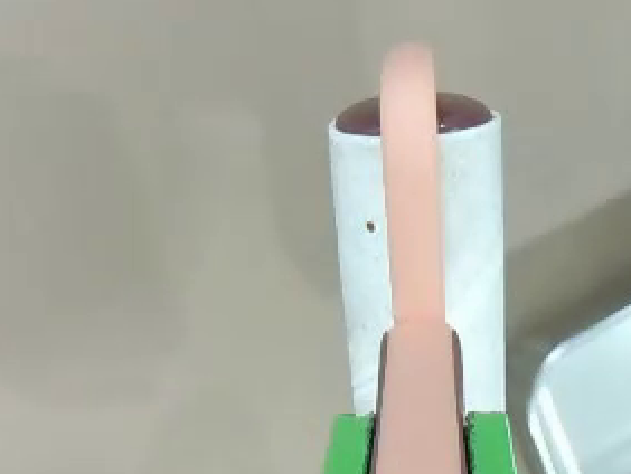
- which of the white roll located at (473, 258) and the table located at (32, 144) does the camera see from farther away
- The table
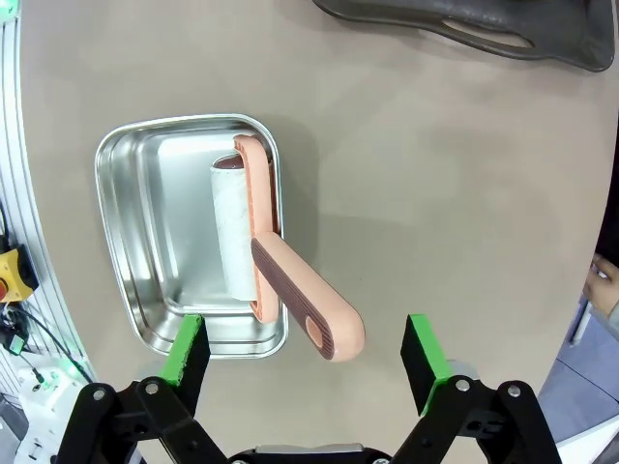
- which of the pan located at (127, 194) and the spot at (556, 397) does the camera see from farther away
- The spot at (556, 397)
